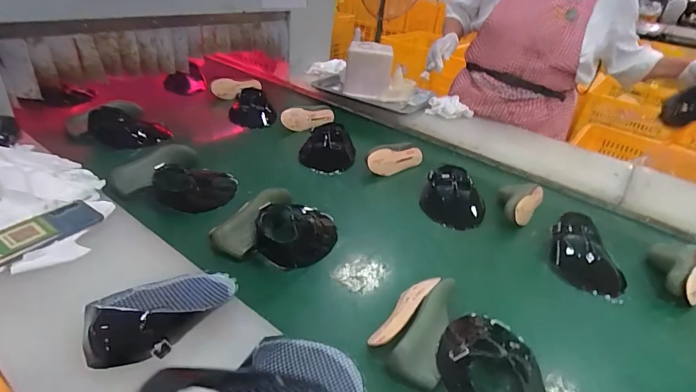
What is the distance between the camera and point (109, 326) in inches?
17.53

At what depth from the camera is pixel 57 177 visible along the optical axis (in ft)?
2.387

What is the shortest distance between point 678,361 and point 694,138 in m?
1.641

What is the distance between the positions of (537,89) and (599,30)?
22.3 cm

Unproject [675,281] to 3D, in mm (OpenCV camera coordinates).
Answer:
(586, 153, 732)

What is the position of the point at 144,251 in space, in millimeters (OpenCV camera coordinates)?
(-323, 87, 650)

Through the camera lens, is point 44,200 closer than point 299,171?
Yes

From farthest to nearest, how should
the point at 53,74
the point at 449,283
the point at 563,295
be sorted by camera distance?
the point at 53,74 > the point at 563,295 > the point at 449,283

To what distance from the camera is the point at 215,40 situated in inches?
53.96

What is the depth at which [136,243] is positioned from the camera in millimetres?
659

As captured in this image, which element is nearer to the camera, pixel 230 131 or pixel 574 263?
pixel 574 263

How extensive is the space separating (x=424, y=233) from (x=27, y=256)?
0.688 meters

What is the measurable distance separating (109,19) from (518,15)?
1.108 metres

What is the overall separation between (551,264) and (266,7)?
125.9 centimetres

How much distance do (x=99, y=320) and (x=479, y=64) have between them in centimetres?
124.5

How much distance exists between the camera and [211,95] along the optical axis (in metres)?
1.459

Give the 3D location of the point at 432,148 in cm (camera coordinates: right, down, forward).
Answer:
(26.1, -14.9, 126.9)

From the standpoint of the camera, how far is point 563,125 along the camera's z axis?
4.283 ft

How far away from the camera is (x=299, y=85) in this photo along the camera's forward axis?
1.644m

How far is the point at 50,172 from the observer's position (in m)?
0.729

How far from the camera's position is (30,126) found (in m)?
1.136

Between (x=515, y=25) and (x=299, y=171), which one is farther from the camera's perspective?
(x=515, y=25)

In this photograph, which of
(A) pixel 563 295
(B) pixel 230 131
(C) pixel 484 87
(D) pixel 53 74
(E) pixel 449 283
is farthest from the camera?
(B) pixel 230 131
